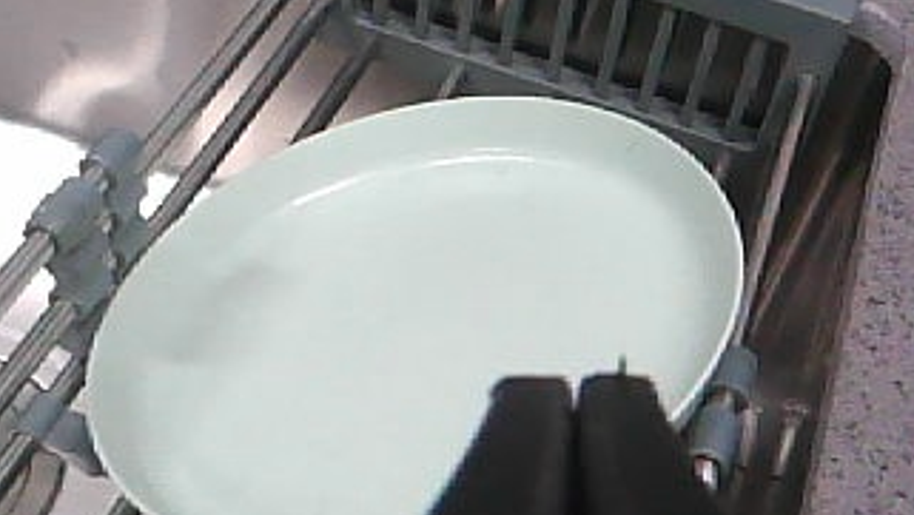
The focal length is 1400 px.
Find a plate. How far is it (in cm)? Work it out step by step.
Pixel: (300, 357)
Edge pixels: (106, 467), (707, 175)
Size in pixels = sqrt((707 - 106)**2 + (467 - 175)**2) = 668 px
Actual size ~ 18.3 cm
Distance = focal length * actual size / size in pixels = 1400 * 18.3 / 668 = 38.4 cm
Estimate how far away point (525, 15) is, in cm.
51.7
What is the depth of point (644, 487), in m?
0.095
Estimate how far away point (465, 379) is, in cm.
39.5
